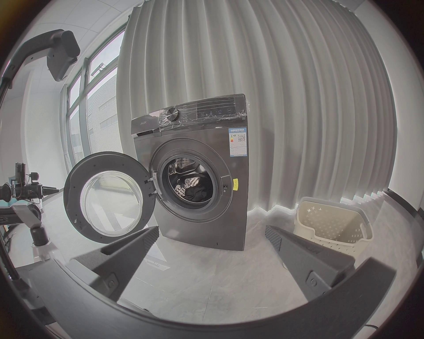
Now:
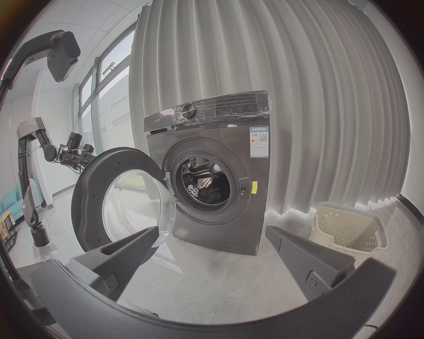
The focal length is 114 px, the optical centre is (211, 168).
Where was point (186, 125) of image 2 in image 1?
[170, 127]
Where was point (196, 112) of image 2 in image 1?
[179, 115]
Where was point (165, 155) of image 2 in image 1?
[152, 156]
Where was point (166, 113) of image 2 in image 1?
[153, 115]
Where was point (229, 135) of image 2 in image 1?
[211, 136]
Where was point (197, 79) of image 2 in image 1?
[184, 82]
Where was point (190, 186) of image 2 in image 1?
[177, 186]
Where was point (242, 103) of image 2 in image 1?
[222, 106]
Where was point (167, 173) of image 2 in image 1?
[154, 173]
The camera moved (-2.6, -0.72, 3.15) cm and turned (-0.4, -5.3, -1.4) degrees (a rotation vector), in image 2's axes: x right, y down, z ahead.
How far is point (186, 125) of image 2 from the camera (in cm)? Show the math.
In image 1: (170, 127)
Lens distortion: small
Without the rotation = (170, 127) rotated by (0.4, 5.3, 1.4) degrees = (182, 126)
Parallax in x = 182 - 186 = -4 px, too small to triangulate
Depth ≈ 44.4 cm
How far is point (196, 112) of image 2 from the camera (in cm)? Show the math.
In image 1: (179, 115)
Lens distortion: too large to triangulate
Depth ≈ 41.4 cm
